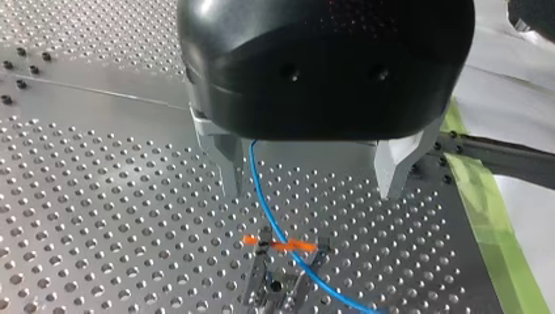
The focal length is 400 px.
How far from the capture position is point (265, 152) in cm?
44.6

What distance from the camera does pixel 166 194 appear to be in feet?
1.249

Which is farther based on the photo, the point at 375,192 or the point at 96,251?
the point at 375,192

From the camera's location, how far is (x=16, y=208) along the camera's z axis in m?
0.340

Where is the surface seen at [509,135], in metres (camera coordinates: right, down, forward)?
(0.323, -0.048, 0.566)

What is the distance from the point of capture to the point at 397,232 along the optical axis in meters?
0.402

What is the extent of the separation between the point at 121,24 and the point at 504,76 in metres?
0.632

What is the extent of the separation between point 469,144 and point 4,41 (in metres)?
0.614

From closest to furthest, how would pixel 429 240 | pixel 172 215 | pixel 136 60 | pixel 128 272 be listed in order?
1. pixel 128 272
2. pixel 172 215
3. pixel 429 240
4. pixel 136 60

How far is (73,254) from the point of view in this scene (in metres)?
0.327

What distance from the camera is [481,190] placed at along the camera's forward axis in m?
0.465

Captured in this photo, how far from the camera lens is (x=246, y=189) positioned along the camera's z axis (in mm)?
403

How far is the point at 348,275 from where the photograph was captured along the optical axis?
0.357 metres

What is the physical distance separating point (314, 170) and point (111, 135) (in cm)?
22.0

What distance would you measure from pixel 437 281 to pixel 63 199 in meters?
0.350

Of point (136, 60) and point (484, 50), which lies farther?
point (484, 50)

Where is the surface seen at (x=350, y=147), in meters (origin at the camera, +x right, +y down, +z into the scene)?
(0.082, -0.027, 0.480)

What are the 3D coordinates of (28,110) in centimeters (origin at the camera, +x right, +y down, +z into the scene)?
(-26.9, -6.2, 42.2)

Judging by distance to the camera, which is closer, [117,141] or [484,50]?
[117,141]

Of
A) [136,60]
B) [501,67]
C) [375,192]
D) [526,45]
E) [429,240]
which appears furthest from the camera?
[526,45]

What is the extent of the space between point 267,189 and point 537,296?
0.279m

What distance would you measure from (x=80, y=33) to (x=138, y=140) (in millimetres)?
227

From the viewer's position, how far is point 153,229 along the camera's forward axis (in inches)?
13.86
